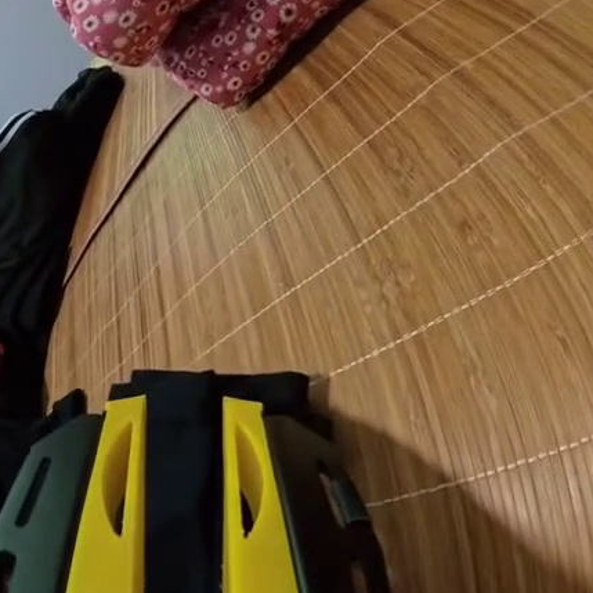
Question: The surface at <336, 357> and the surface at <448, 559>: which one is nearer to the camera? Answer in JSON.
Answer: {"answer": "surface at <448, 559>"}

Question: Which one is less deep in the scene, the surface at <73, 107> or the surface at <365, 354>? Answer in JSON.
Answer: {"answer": "surface at <365, 354>"}

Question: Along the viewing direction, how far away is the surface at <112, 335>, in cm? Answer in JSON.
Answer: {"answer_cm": 40.1}

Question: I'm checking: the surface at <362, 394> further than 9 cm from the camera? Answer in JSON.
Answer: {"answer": true}

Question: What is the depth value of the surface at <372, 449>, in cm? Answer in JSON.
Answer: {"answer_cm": 16.9}

